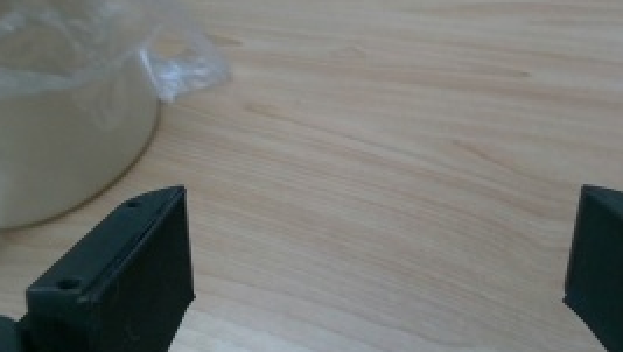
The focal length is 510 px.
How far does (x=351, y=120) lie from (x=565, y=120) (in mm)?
104

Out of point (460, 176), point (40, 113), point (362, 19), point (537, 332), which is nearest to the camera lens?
point (537, 332)

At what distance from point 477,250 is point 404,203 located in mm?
38

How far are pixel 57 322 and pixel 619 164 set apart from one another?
0.223 m

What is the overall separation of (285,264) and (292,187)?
42 mm

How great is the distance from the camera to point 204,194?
0.249 meters

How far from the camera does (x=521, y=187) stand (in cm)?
21.5

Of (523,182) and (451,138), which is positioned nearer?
(523,182)

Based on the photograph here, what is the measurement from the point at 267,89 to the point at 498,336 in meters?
0.183

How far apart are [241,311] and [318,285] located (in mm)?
32

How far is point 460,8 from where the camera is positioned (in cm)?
30.9

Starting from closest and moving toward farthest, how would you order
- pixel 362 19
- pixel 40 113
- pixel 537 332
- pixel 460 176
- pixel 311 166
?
pixel 537 332
pixel 40 113
pixel 460 176
pixel 311 166
pixel 362 19

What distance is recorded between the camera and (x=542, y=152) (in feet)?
0.739

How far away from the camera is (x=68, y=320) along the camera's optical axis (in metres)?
0.065

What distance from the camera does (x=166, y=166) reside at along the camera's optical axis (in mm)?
268

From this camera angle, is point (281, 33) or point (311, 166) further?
point (281, 33)

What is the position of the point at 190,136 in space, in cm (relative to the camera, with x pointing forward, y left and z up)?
(28.0, 6.6, 2.2)

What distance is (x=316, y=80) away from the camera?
290 millimetres

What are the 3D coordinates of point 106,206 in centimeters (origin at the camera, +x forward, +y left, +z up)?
(25.8, 10.2, -1.5)

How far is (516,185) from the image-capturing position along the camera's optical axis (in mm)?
216

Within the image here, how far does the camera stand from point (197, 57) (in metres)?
0.315

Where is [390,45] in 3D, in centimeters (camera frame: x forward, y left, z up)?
(29.8, -4.7, 7.7)

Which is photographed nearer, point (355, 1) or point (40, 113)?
point (40, 113)
